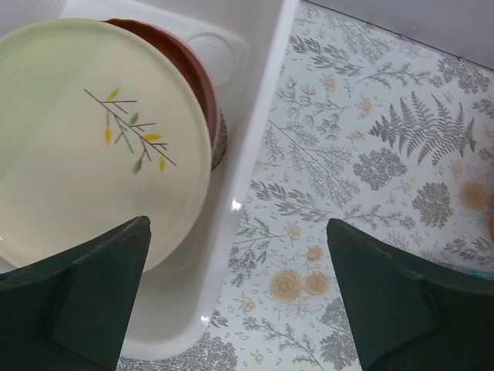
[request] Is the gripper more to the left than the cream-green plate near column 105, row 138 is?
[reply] Nope.
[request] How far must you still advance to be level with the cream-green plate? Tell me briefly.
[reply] Around 10.1 centimetres to go.
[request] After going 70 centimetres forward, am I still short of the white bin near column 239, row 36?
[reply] Nope.
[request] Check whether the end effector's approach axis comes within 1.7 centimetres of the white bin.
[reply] Nope.
